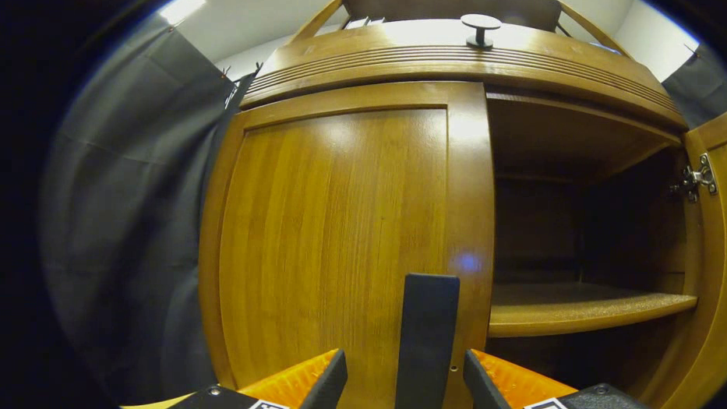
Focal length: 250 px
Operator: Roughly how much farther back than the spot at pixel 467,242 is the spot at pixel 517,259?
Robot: around 9.6 in
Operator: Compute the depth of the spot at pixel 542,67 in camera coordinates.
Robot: around 6.2 in
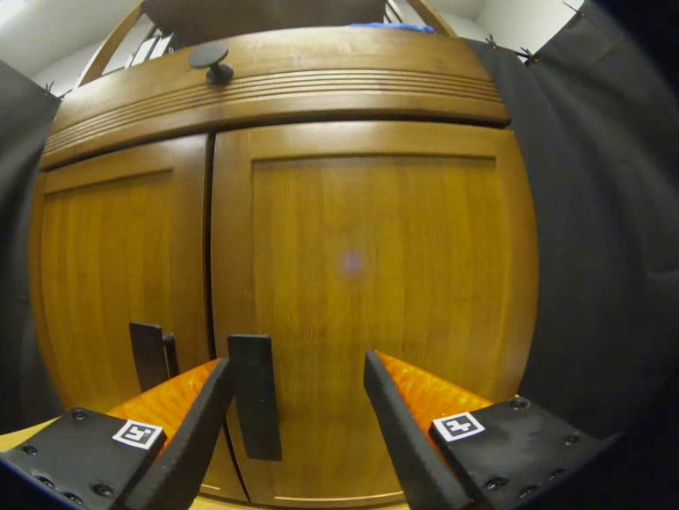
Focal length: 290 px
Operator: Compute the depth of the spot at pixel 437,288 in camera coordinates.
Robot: around 7.8 in
